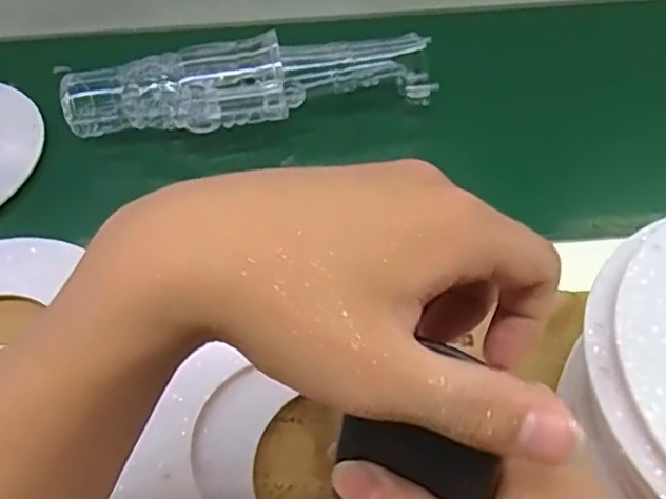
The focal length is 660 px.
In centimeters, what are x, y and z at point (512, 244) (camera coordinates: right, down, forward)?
(5.7, -0.1, 21.3)

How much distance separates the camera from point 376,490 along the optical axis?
239 mm

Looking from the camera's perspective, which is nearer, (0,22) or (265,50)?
(265,50)

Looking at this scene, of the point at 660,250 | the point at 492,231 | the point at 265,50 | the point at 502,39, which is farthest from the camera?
the point at 502,39

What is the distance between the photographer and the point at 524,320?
0.775 ft

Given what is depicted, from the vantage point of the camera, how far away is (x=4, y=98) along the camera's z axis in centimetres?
56.8

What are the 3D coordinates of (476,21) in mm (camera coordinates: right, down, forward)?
(138, -220, 650)

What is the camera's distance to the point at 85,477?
9.10 inches

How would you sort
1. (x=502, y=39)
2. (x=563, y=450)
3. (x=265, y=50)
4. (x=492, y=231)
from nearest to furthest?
(x=563, y=450)
(x=492, y=231)
(x=265, y=50)
(x=502, y=39)

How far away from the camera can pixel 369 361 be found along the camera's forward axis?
0.608ft

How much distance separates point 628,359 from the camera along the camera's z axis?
295mm

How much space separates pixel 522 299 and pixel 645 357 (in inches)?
3.88

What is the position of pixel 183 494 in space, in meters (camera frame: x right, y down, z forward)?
(-0.079, 0.130, 0.347)

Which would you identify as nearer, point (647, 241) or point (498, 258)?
point (498, 258)

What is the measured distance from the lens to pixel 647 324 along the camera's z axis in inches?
12.10

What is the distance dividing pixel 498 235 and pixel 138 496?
24.4 centimetres

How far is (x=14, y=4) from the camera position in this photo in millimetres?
672

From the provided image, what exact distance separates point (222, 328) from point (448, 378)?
0.214ft

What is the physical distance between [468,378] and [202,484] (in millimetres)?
214

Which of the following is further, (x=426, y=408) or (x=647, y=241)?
(x=647, y=241)

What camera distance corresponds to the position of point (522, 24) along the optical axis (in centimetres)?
64.6

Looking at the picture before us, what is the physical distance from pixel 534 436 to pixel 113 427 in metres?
0.135

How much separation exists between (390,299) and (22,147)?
1.475 ft
